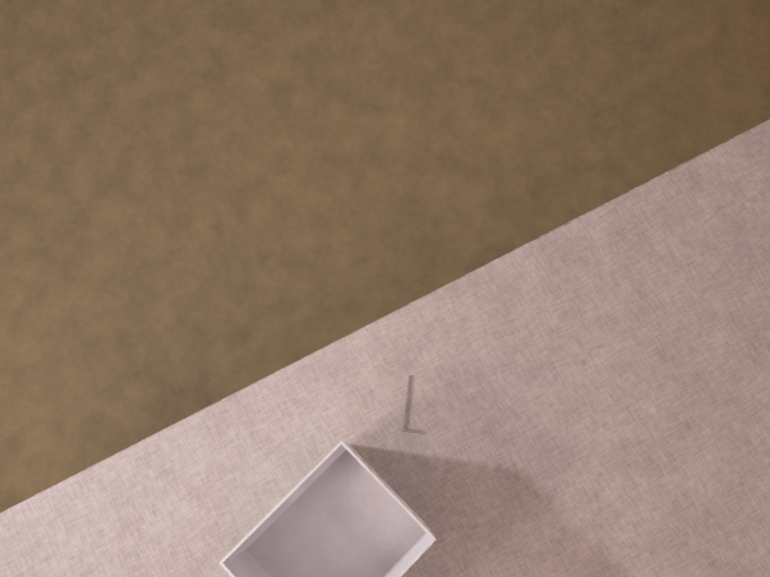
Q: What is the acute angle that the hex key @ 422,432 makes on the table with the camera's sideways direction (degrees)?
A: 83
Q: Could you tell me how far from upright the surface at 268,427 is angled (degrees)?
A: 90
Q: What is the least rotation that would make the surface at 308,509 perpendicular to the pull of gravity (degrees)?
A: 0
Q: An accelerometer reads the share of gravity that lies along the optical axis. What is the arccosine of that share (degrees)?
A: 13
